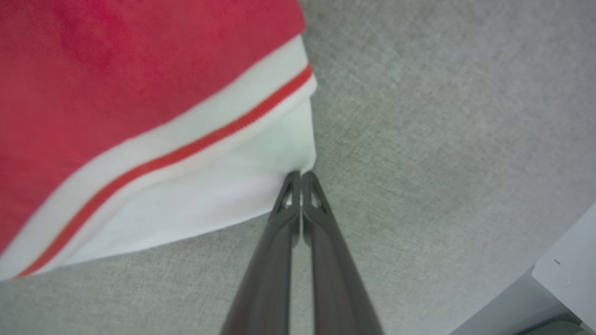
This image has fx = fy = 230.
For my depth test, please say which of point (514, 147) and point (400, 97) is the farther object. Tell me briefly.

Point (514, 147) is the more distant one.

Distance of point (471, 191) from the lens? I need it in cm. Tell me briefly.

Maybe 14 centimetres.

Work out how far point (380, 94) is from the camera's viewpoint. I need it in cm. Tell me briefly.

Estimated at 9 centimetres.

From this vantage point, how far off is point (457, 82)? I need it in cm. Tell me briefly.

Approximately 10 centimetres.

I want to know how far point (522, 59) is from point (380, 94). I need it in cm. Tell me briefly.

Estimated: 8 centimetres.

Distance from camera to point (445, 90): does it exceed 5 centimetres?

yes

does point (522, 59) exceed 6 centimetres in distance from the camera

yes

